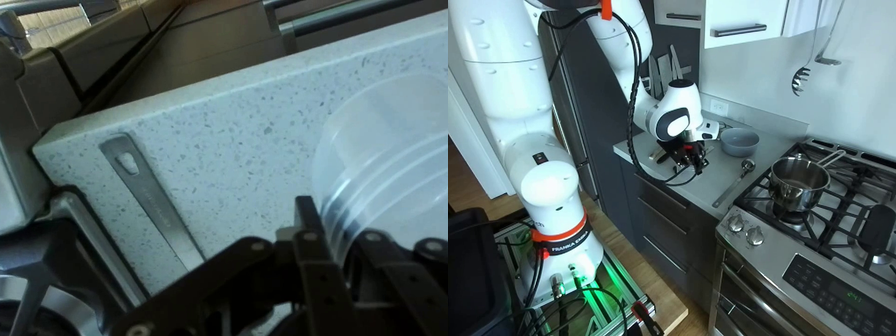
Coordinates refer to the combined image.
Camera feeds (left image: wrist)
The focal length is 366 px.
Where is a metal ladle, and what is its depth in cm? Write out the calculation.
Location: (153, 204)
Opposite edges: (142, 209), (166, 193)
Size in pixels = √((166 − 142)² + (209 − 193)²) = 29 px
Real size ≈ 2.0 cm
Depth = focal length × real size / size in pixels = 366 × 2.0 / 29 = 25.2 cm
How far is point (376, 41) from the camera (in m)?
0.209
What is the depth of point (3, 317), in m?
0.310
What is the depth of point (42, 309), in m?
0.329
